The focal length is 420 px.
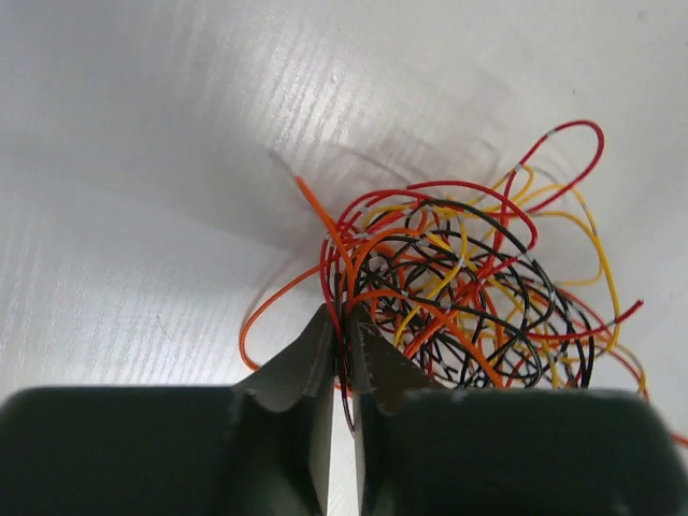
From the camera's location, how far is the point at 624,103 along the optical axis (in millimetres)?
164

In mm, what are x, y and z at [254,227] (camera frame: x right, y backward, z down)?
(-30, -138, -12)

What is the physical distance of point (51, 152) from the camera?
4.28 inches

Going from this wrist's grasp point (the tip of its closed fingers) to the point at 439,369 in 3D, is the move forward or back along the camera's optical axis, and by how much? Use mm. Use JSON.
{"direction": "forward", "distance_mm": 24}

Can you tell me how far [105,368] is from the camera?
0.478 ft

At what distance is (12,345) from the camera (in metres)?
0.131

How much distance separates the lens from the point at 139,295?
136 millimetres

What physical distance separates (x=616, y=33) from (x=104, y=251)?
7.35 inches

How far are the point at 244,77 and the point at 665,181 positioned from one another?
19.5cm

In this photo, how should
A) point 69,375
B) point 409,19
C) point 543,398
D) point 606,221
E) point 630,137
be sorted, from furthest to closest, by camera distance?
point 606,221 > point 630,137 > point 69,375 > point 409,19 > point 543,398

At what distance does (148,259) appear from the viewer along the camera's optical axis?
132 mm

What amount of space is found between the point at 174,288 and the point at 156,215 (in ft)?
0.087

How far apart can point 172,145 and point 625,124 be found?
0.172 meters

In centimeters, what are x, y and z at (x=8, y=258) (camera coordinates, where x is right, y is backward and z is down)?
(-9.6, -11.8, -0.2)

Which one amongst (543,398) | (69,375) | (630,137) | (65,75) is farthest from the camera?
(630,137)

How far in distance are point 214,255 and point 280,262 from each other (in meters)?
0.022

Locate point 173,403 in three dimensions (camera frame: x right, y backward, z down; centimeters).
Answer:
(-1.4, -3.3, 1.1)

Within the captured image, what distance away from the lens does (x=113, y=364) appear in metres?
0.146

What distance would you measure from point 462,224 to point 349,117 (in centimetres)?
5.6

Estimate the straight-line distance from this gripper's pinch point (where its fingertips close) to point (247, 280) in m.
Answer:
0.035

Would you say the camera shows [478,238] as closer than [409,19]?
No

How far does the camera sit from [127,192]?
120 mm

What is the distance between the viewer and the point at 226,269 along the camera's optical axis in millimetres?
142

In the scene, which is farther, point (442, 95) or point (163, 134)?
point (442, 95)

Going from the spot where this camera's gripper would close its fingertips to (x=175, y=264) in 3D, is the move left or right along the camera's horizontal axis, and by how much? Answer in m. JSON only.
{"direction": "left", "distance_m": 0.053}

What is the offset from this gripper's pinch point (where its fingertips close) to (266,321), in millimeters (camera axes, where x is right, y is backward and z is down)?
(-29, -9, 4)

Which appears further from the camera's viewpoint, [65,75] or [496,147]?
[496,147]
